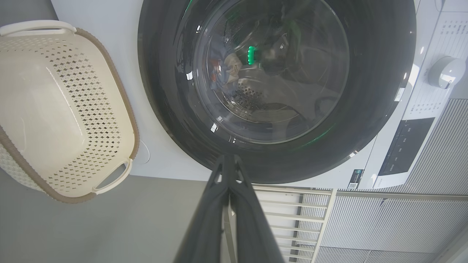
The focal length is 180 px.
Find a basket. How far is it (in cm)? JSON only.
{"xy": [68, 132], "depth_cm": 40.6}
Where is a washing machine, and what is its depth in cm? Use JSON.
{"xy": [302, 85], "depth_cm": 34.0}
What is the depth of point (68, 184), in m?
0.33
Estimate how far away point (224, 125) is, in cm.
39.8
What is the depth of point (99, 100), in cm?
40.6
